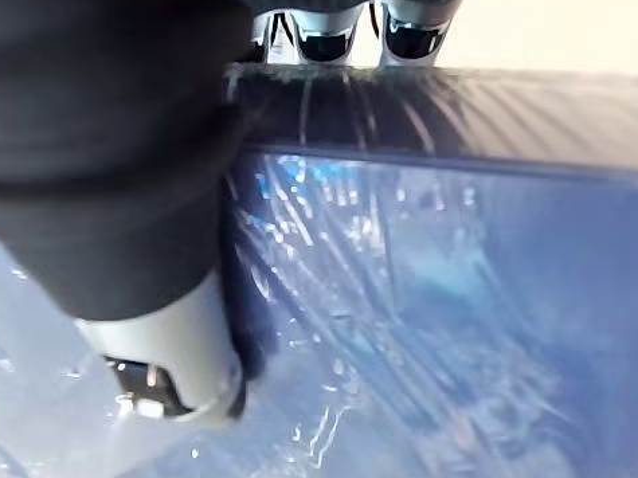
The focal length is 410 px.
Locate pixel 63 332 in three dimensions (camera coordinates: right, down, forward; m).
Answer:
(-0.079, 0.029, 0.117)

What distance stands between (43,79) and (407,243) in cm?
6.1

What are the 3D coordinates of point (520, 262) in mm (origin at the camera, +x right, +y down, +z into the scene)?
(36, 4, 77)

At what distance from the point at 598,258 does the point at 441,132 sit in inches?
1.35

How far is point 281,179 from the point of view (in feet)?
0.254

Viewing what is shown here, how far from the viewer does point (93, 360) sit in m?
0.120

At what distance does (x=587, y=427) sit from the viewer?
92 millimetres

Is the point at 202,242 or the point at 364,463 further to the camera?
the point at 364,463

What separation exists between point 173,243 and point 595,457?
0.103 m

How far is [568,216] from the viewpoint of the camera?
7.3 cm

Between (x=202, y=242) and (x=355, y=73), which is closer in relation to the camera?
(x=202, y=242)

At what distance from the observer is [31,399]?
0.137 meters

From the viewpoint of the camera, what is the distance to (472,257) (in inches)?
3.04

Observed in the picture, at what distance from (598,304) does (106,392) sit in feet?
0.437

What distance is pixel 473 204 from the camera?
7.3 cm

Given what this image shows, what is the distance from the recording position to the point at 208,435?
0.408 ft

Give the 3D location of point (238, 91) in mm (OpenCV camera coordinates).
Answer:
(-18, -32, 89)

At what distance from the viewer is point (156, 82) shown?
50 millimetres

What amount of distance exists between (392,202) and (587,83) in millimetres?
53

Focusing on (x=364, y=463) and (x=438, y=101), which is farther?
(x=364, y=463)

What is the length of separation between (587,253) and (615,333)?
0.019 m
